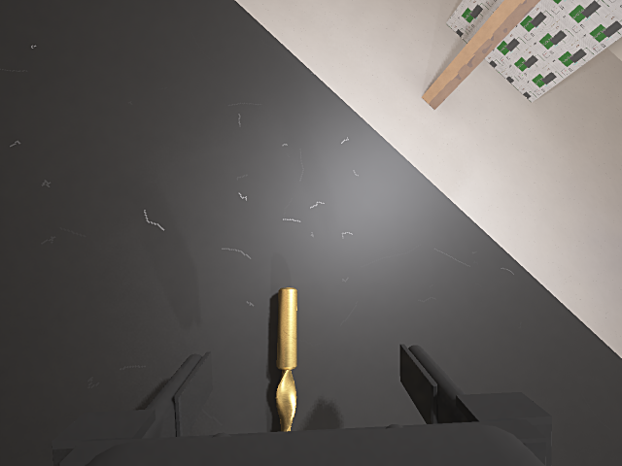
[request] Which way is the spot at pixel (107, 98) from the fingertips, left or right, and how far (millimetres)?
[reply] 99 mm to the left.
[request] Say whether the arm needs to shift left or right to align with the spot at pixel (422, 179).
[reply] Right.
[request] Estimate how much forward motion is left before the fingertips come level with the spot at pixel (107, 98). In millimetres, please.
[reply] 43 mm.
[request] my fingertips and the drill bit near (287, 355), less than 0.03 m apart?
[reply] Yes.
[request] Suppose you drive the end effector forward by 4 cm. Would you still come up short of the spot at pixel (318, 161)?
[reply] Yes.
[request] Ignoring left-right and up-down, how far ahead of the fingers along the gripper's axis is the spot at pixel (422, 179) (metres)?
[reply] 0.082 m.
